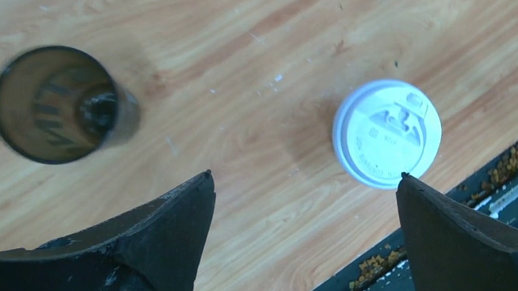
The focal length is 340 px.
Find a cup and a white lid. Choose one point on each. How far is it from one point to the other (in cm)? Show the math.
Cup: at (65, 112), depth ≈ 31.7 cm
White lid: at (387, 125), depth ≈ 26.9 cm
Gap in the image plane ≈ 29.1 cm
Depth gap = 31.7 - 26.9 = 4.8 cm
Straight-line distance = sqrt(gap in the image plane^2 + depth gap^2) = sqrt(29.1^2 + 4.8^2) = 29.5 cm
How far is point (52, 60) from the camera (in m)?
0.266
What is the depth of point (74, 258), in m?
0.060
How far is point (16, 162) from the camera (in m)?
0.331
